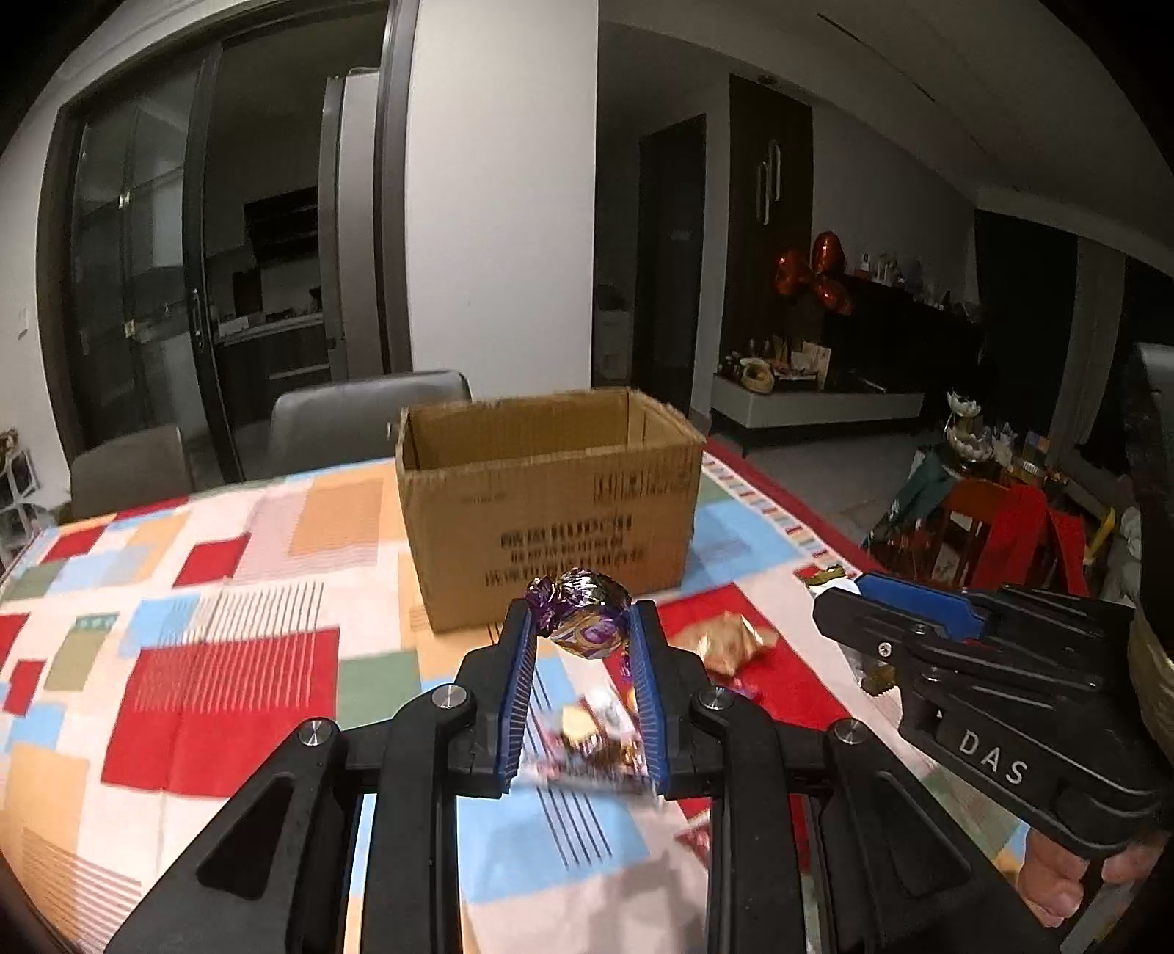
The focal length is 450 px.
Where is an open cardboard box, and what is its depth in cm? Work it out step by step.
Location: (551, 507)
Edge pixels: (404, 524), (699, 479)
Size in pixels = sqrt((699 - 404)^2 + (524 - 479)^2) = 298 px
True size ≈ 22.6 cm
Distance from the camera = focal length * true size / size in pixels = 450 * 22.6 / 298 = 34.1 cm
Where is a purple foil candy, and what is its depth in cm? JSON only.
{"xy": [584, 606], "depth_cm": 12.6}
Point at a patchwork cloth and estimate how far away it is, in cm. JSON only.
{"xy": [221, 588], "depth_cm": 37.5}
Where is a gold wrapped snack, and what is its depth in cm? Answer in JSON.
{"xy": [727, 643], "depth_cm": 30.6}
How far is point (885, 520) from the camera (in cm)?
60.9
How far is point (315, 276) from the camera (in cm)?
274.5
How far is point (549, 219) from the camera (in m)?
1.198
